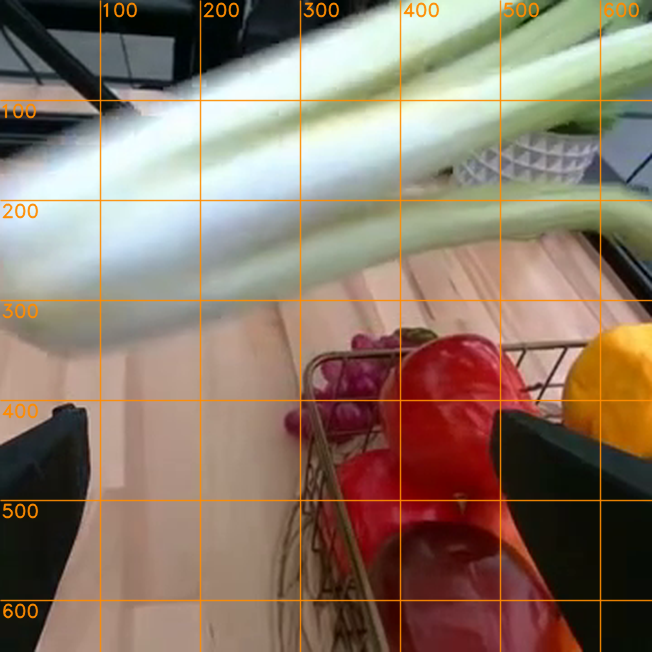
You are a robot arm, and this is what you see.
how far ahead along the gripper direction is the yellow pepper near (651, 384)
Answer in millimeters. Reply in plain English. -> That'd be 185mm.
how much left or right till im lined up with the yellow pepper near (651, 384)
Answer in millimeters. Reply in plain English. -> 205mm right, more or less.
